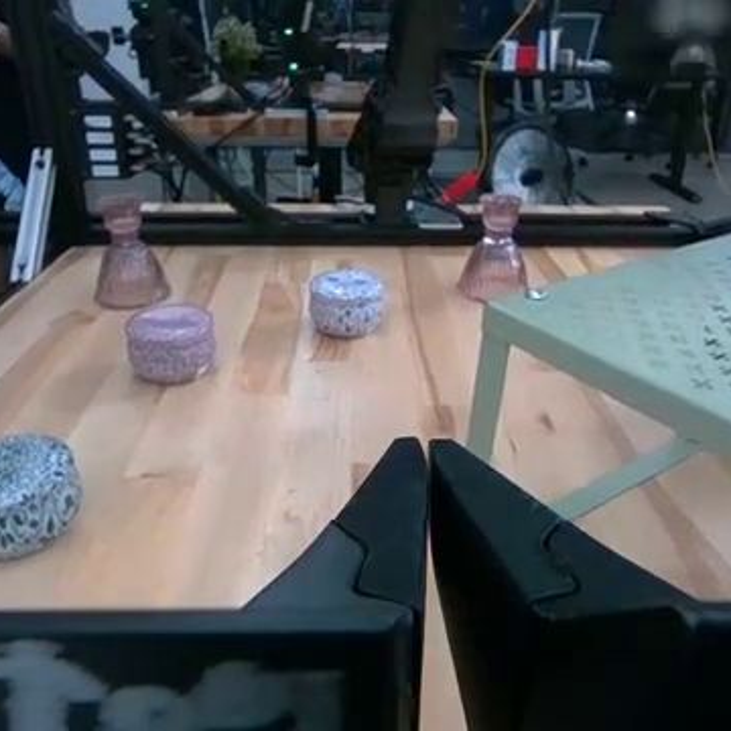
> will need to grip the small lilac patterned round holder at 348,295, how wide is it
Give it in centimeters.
5.9
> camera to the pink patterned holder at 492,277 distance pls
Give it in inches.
24.3
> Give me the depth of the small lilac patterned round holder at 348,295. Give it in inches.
20.7
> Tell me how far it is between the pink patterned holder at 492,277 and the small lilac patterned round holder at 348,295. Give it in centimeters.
16.1
